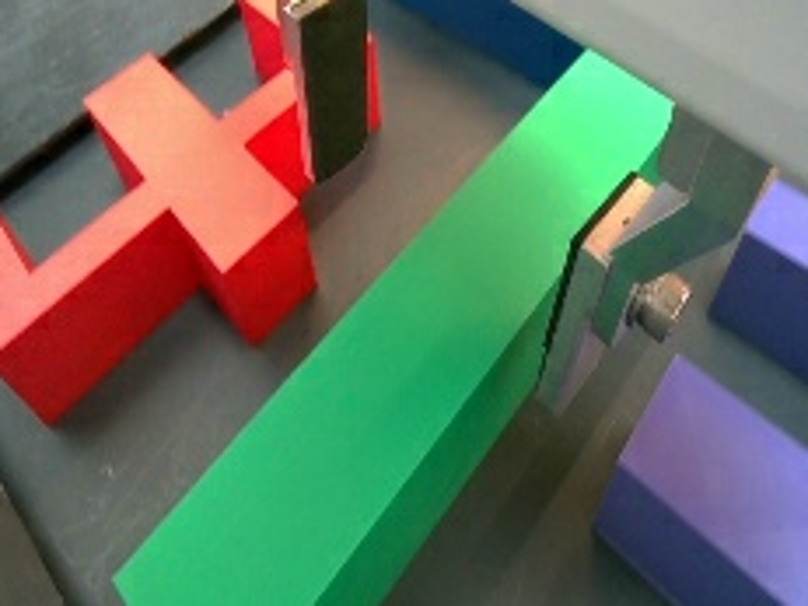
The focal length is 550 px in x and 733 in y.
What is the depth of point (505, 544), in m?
0.154
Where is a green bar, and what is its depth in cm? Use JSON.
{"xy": [271, 569], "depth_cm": 11.8}
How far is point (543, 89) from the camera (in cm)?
23.8
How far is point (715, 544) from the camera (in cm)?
12.0
